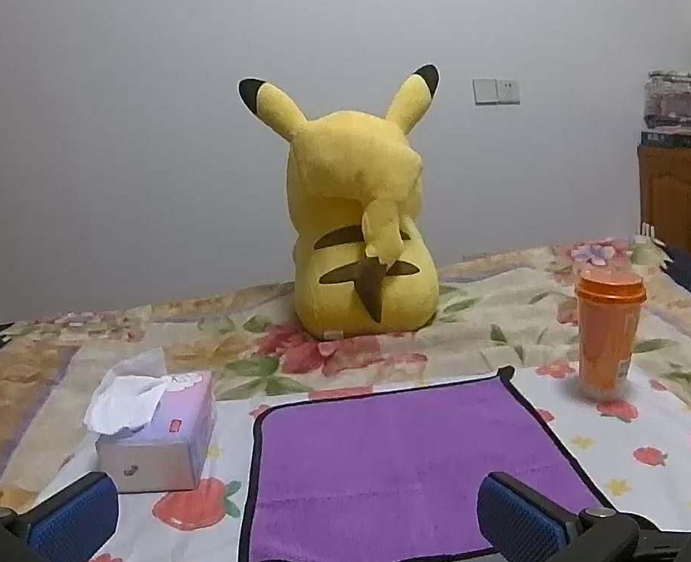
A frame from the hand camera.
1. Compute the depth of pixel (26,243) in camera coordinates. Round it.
~175 centimeters
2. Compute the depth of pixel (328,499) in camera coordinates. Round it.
~44 centimeters
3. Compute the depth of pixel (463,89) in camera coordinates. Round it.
~182 centimeters
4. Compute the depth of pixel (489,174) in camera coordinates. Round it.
~190 centimeters
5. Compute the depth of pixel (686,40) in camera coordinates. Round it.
~182 centimeters
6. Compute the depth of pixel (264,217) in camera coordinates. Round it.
~184 centimeters
